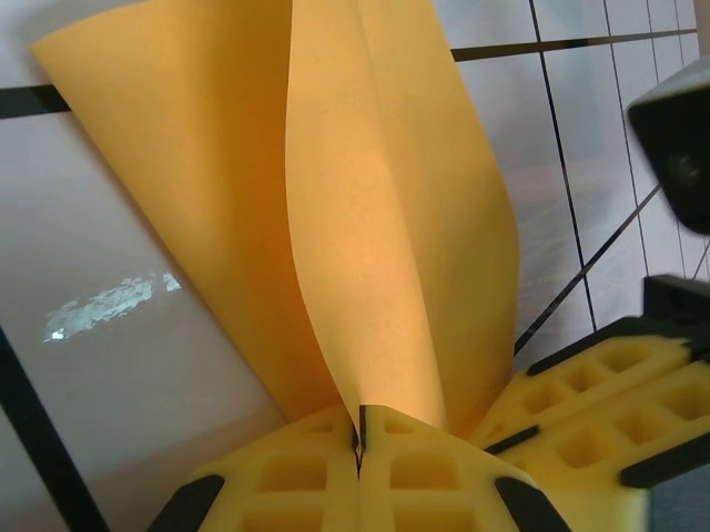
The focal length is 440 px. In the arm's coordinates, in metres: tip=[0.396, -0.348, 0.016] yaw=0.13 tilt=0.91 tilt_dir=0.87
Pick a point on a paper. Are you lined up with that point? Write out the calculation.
Paper: at (300, 146)
Spot straight below the gripper: (339, 422)
Offset right in the image: about -0.019 m
Offset up in the image: about 0.057 m
Image right, in the arm's axes = (cos(yaw), sin(yaw)) = (cos(0.13), sin(0.13)) = (0.992, 0.130)
Image up, in the arm's axes = (-sin(yaw), cos(yaw)) = (-0.130, 0.992)
Move = offset right * image right + offset up * image up = -0.019 * (0.992, 0.130) + 0.057 * (-0.130, 0.992) = (-0.026, 0.054) m
Goal = tip + move = (0.396, -0.348) + (-0.026, 0.054) = (0.370, -0.294) m
Length of the move = sqrt((-0.026)^2 + 0.054^2) = 0.060 m
Lined up (within 0.02 m)? 0.060 >= 0.02, so no
